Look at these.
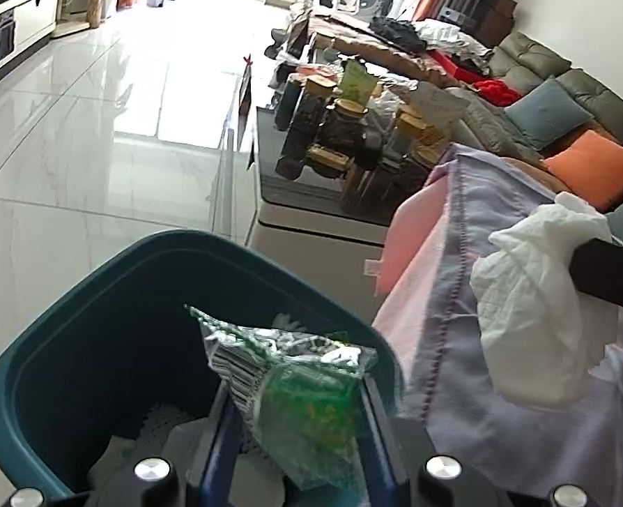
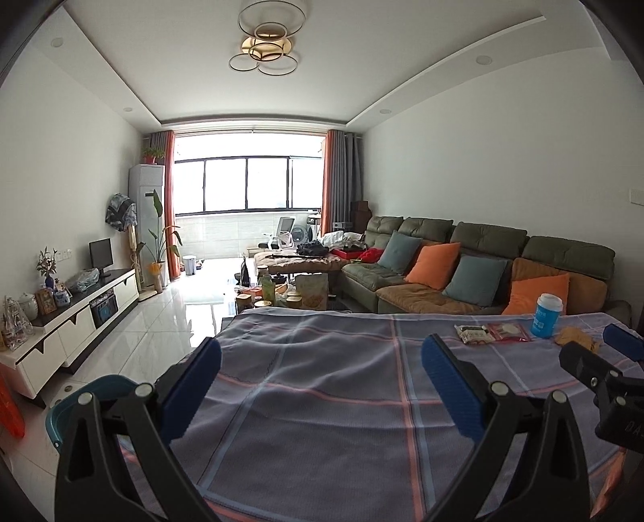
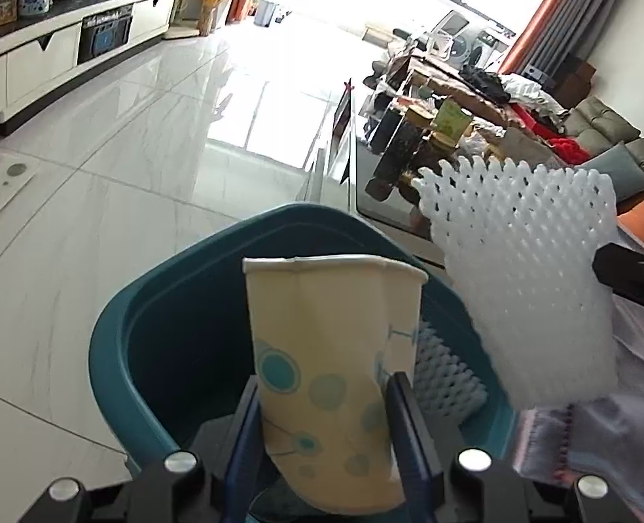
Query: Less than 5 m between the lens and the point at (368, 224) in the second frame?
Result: yes
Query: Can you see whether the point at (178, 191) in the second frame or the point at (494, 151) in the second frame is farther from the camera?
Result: point at (178, 191) in the second frame
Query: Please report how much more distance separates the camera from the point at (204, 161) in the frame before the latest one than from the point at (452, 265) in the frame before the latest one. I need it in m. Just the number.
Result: 2.49
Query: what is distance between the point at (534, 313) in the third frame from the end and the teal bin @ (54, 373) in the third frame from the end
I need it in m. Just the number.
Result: 0.23
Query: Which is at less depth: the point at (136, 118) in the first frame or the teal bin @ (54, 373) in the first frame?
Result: teal bin @ (54, 373) in the first frame
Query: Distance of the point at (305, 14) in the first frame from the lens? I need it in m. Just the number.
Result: 1.40
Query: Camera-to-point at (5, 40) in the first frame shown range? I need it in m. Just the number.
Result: 1.41
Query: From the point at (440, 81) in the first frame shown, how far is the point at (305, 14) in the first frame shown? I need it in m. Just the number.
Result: 1.08
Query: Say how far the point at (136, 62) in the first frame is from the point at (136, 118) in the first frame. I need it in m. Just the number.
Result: 0.69
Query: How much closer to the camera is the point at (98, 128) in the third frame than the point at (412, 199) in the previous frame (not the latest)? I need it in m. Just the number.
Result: 1.31
